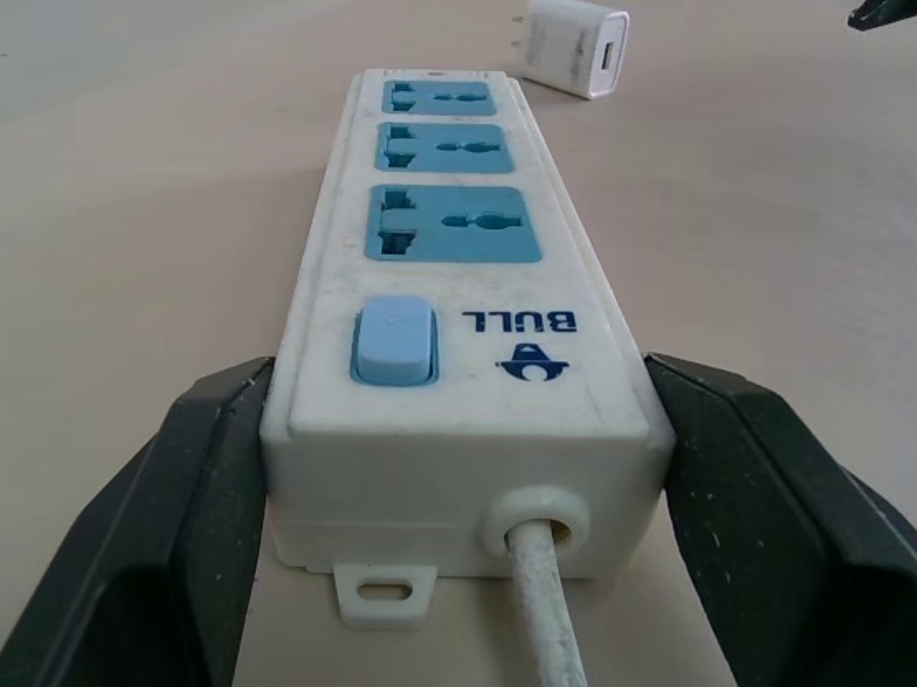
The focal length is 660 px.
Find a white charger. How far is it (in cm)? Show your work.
Location: (570, 45)
Edges: (524, 34), (621, 59)
Size in the image = sqrt((621 - 524)**2 + (59 - 34)**2) = 100 px
True size ~ 4.8 cm
Distance = focal length * true size / size in the image = 660 * 4.8 / 100 = 31.7 cm
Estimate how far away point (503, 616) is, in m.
0.10
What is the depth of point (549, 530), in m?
0.09
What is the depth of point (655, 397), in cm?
9.2
